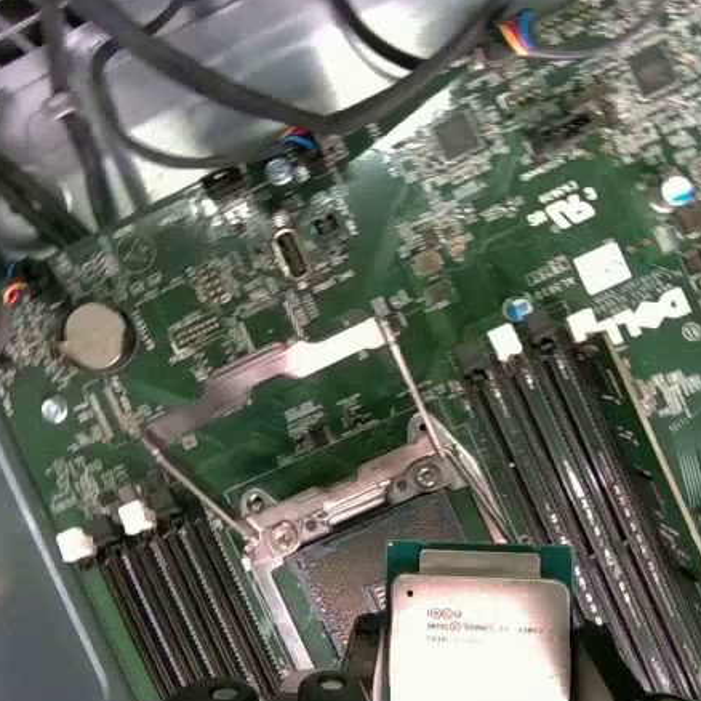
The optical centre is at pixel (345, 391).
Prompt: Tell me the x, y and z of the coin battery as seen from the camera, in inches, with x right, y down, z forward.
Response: [-3.0, -0.6, 7.5]

